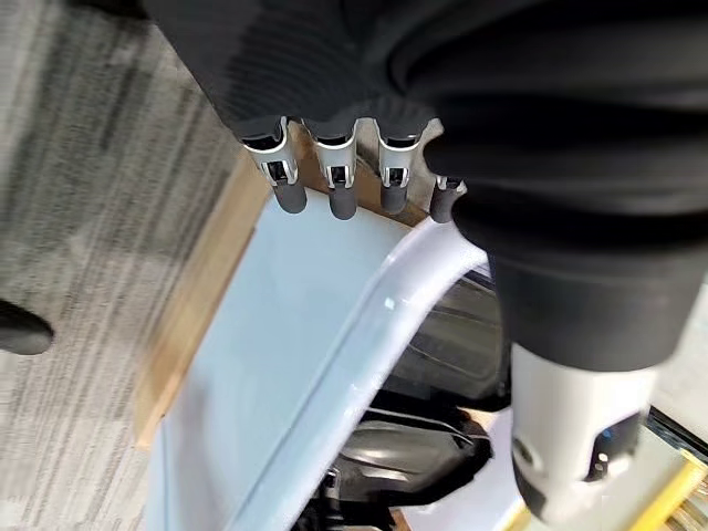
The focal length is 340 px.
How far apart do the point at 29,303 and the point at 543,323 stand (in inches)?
26.61

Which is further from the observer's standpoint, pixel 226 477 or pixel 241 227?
pixel 241 227

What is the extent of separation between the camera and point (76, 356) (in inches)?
22.22

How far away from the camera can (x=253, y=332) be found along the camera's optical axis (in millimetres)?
311

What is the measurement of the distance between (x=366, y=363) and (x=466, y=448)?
327 millimetres

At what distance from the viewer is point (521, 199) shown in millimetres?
56

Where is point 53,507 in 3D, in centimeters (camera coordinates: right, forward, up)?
(-61.0, 67.8, -44.0)

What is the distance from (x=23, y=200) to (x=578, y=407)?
2.039ft

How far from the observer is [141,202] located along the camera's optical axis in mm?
504

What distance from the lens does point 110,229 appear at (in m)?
0.503

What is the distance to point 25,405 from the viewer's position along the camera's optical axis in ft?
1.849

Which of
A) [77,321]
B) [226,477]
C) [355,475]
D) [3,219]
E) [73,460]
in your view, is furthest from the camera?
[73,460]

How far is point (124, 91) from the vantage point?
438mm

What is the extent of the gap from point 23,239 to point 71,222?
6.0cm

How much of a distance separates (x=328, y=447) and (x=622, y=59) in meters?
0.170

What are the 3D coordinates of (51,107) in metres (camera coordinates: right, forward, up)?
(-0.373, 0.414, 0.214)

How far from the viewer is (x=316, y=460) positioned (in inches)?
6.61

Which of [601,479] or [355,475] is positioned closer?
[601,479]

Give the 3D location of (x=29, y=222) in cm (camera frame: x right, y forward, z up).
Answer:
(-44.0, 45.7, 8.3)

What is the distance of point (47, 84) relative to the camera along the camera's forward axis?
1.319 ft

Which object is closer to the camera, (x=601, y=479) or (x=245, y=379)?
(x=601, y=479)

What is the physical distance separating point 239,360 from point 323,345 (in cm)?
17.3

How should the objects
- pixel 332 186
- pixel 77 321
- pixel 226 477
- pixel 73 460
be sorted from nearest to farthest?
pixel 332 186
pixel 226 477
pixel 77 321
pixel 73 460
